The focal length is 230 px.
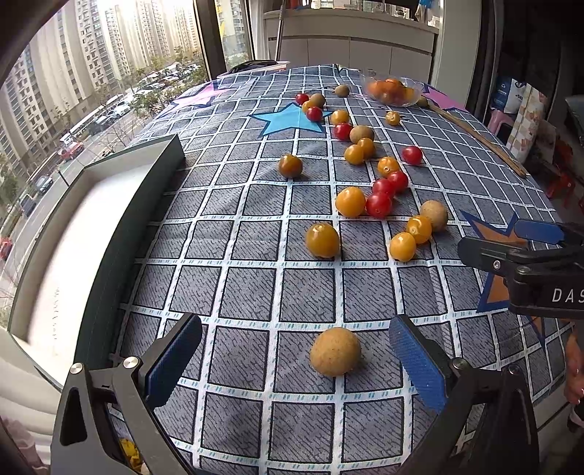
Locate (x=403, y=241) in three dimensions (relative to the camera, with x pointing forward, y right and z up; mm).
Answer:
(139, 73, 6)

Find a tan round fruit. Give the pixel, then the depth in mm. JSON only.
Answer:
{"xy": [334, 352], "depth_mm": 99}

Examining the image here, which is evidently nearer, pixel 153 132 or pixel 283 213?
pixel 283 213

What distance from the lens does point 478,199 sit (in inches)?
7.15

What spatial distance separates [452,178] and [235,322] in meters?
0.259

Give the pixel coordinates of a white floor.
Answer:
(84, 234)

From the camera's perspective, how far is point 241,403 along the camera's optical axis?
4.04 inches

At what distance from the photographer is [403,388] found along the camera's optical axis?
10.0cm

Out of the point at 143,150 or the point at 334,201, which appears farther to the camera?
the point at 143,150

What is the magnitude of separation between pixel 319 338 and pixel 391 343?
38 mm

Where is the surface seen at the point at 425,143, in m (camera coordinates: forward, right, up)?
(0.243, 0.177, 0.144)

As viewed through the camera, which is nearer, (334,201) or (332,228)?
(332,228)

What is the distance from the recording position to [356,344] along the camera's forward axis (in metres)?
0.102

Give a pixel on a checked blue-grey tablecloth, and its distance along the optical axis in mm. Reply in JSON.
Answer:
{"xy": [248, 292], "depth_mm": 143}

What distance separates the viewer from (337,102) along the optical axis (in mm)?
323

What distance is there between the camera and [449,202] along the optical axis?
180mm

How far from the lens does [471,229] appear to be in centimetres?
16.0

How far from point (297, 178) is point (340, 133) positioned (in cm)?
8.8

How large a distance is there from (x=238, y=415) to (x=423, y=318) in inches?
4.99

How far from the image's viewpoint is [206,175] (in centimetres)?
21.9
